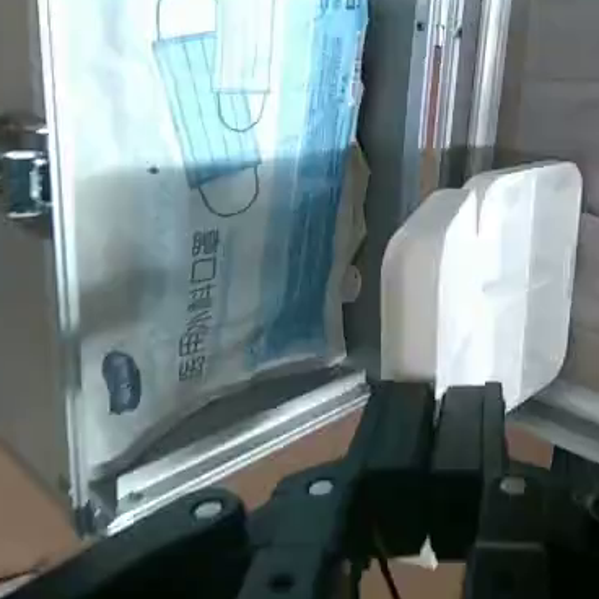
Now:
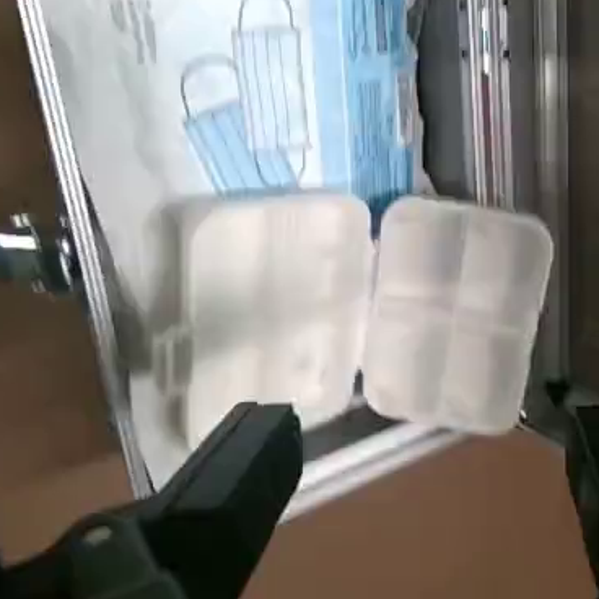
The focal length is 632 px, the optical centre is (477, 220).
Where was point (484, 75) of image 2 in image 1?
[437, 49]
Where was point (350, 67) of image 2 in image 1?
[319, 19]
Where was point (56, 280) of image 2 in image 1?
[13, 198]
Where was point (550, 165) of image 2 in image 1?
[480, 141]
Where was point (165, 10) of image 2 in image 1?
out of view
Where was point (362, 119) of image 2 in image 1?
[320, 73]
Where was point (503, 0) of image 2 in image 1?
out of view
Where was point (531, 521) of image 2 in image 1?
hidden
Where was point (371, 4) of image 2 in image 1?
out of view
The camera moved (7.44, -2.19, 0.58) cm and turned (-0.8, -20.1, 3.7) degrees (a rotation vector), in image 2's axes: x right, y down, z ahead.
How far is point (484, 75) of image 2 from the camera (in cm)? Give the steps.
Same point in image 1: (437, 49)
Lens distortion: small
Corrected for the turn = (437, 49) rotated by (0.8, 20.1, -3.7) degrees = (652, 28)
Parallax in x = 652 - 484 = 168 px
Pixels from centre = 652 - 477 = 175 px
Depth = (focal length × move right - pixels from centre × move ahead) / parallax = (632 × 7.44 - 175 × 0.58) / 168 = (4702.08 - 101.5) / 168 = 4600.58 / 168 = 27.4 cm
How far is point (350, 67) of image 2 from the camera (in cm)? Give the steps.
Same point in image 1: (319, 19)
Lens distortion: small
Corrected for the turn = (319, 19) rotated by (0.8, 20.1, -3.7) degrees = (531, 18)
Parallax in x = 531 - 350 = 181 px
Pixels from centre = 531 - 477 = 54 px
Depth = (focal length × move right - pixels from centre × move ahead) / parallax = (632 × 7.44 - 54 × 0.58) / 181 = (4702.08 - 31.32) / 181 = 4670.76 / 181 = 25.8 cm
